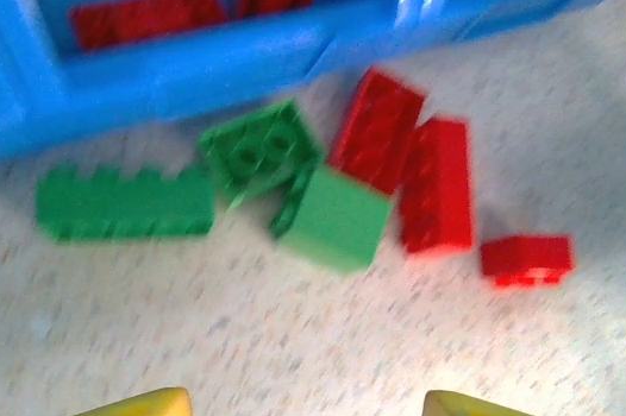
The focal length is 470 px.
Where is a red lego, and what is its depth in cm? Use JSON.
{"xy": [523, 260], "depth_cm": 21.7}
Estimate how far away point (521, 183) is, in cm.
26.5
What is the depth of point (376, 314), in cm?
22.6
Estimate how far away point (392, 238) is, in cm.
23.5
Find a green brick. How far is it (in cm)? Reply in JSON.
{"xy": [330, 221], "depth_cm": 19.4}
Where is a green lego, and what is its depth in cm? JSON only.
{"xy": [102, 207], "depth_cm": 16.9}
